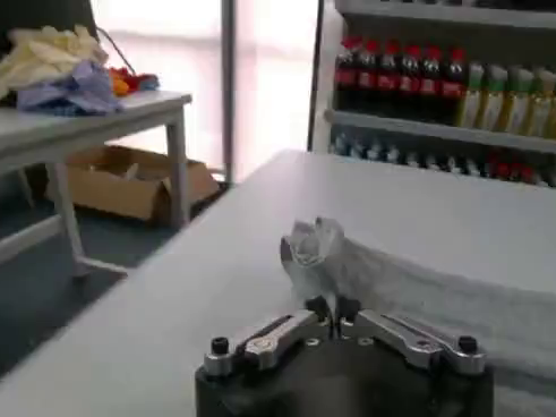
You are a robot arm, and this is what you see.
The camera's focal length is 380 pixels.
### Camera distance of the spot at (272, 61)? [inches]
It's roughly 76.4 inches from the lens.

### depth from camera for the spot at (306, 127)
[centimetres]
The depth is 200.3 centimetres.

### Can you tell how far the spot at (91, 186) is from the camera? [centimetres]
I'd estimate 197.8 centimetres.

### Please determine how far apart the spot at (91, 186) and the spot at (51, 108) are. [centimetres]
131.3 centimetres

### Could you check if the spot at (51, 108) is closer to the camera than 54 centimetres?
no

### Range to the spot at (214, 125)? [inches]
86.3 inches, roughly.

